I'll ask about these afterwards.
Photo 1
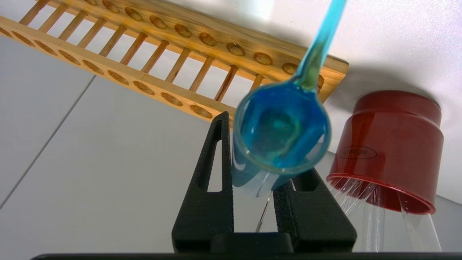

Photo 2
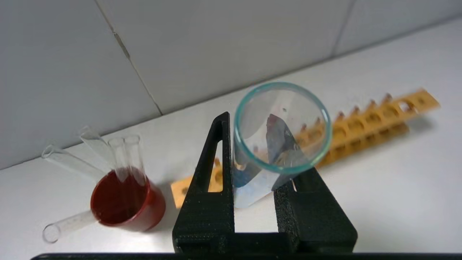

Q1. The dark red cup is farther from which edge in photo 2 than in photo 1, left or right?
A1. right

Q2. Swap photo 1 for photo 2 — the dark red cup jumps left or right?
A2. left

